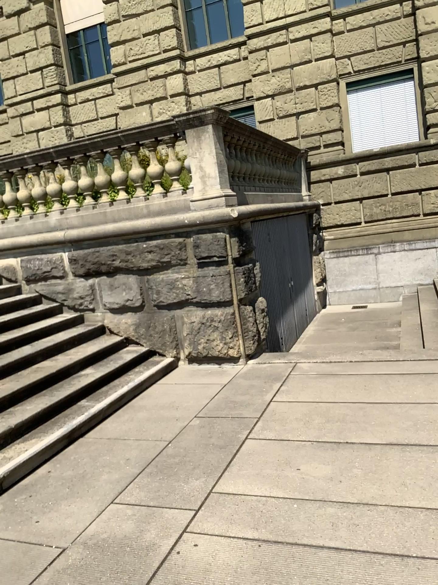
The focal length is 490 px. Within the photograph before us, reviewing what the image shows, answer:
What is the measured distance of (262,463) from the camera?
3.24 m

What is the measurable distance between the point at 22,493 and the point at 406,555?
2436 mm

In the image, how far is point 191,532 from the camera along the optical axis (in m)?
2.61

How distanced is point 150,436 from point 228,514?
53.1 inches

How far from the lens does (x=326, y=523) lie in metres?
2.53

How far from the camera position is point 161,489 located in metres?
3.09

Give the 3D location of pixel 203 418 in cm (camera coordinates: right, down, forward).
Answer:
(-13, 113, 417)

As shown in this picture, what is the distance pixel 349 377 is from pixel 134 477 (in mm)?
2374

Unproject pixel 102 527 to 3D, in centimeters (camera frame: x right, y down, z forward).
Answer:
(-65, 137, 277)

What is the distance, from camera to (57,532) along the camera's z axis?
278cm

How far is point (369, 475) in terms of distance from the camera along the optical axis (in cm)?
293

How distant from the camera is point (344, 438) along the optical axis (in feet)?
11.3

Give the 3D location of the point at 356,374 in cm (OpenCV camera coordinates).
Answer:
(135, 87, 477)

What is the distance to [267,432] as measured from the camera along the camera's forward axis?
12.3 feet

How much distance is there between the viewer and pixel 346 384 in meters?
4.56
